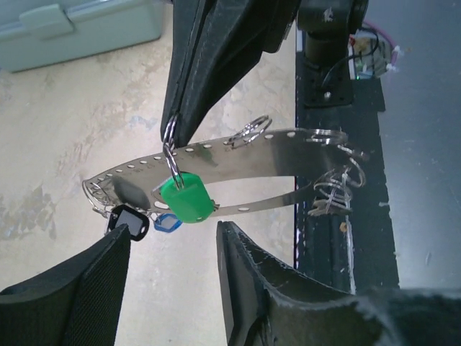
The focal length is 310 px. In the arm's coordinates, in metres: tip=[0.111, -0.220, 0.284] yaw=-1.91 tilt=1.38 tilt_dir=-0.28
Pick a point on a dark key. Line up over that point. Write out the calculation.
Dark key: pixel (137, 223)
Where the gripper would land: (246, 303)
Offset right in the picture ≈ -0.028 m
Offset up in the picture ≈ 0.009 m
Picture right, in the arm's axes = (cos(yaw), sin(yaw)) = (cos(-1.91), sin(-1.91)) = (-0.333, -0.943)
Picture up, in the arm's axes = (-sin(yaw), cos(yaw)) = (0.943, -0.333)
Move = offset right × picture right + offset up × picture up = -0.028 × (-0.333, -0.943) + 0.009 × (0.943, -0.333) = (0.018, 0.023) m
Goal = tip + move = (0.111, -0.220) + (0.018, 0.023) = (0.129, -0.197) m
Length of the move = √(0.018² + 0.023²) = 0.029 m
Lined up already (within 0.02 m)? 0.029 ≥ 0.02, so no
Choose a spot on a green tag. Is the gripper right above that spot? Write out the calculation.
Green tag: pixel (188, 201)
Where the gripper would land: (246, 303)
Offset right in the picture ≈ 0.004 m
Offset up in the picture ≈ 0.014 m
Picture right, in the arm's axes = (cos(yaw), sin(yaw)) = (cos(-1.91), sin(-1.91)) = (-0.333, -0.943)
Picture up, in the arm's axes = (-sin(yaw), cos(yaw)) = (0.943, -0.333)
Move = offset right × picture right + offset up × picture up = 0.004 × (-0.333, -0.943) + 0.014 × (0.943, -0.333) = (0.012, -0.008) m
Goal = tip + move = (0.111, -0.220) + (0.012, -0.008) = (0.123, -0.228) m
Length of the move = √(0.012² + (-0.008)²) = 0.014 m
Lined up (within 0.02 m)? 0.014 < 0.02, so yes
